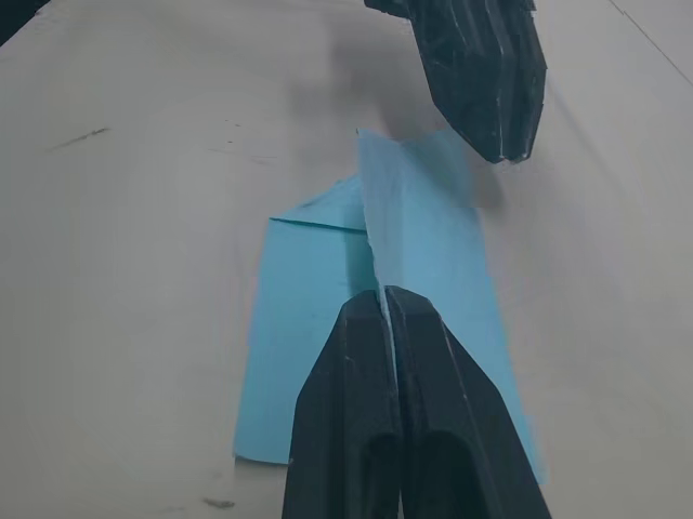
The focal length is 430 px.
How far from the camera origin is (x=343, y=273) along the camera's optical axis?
5.44 inches

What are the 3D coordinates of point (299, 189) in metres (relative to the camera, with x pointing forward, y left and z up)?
(0.160, 0.018, 0.025)

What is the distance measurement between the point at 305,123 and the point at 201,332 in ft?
0.341

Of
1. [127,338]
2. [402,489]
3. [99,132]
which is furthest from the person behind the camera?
[99,132]

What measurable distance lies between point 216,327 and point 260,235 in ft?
0.117

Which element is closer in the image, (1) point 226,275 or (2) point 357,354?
(2) point 357,354

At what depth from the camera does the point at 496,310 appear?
0.141 m

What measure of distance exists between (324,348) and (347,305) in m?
0.012

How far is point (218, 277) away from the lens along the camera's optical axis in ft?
0.440

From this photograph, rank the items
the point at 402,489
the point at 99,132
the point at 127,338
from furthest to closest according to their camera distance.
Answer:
1. the point at 99,132
2. the point at 127,338
3. the point at 402,489

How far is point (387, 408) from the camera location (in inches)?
2.44

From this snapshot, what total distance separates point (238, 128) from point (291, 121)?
0.023 m

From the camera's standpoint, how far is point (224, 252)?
0.457 feet

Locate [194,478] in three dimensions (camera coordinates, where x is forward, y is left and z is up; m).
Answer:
(0.105, 0.038, -0.056)

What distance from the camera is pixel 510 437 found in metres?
0.060

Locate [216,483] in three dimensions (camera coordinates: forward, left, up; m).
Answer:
(0.105, 0.033, -0.057)

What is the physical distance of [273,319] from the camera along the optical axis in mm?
128

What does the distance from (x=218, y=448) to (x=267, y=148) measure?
112 millimetres

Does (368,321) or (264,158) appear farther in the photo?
(264,158)

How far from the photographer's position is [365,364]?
0.223 ft

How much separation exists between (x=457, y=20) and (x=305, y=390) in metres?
0.120

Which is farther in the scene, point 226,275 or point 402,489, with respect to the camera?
point 226,275

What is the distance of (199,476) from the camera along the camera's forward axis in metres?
0.106
